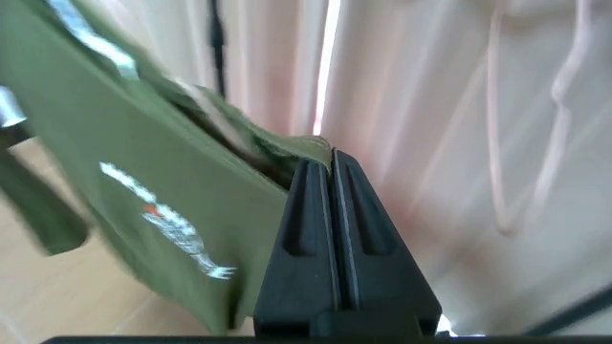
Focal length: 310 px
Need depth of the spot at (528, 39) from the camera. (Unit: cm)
It's 46.7 centimetres away.

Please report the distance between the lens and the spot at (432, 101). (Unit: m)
Around 0.611 metres.

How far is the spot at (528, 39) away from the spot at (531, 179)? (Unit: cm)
I'd say 27.8 centimetres.

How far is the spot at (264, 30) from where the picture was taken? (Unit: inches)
Roughly 27.9 inches from the viewpoint.

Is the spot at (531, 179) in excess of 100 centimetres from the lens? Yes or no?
no

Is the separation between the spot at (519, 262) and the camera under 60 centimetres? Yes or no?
no

